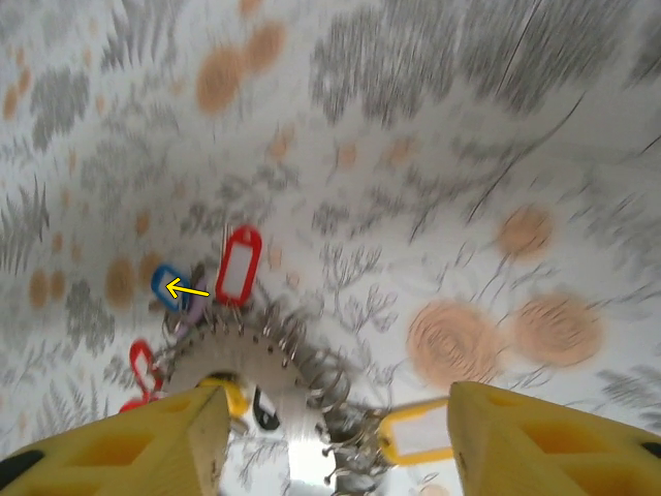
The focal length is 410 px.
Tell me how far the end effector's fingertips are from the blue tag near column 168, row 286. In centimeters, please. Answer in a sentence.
Distance is 21.9 cm.
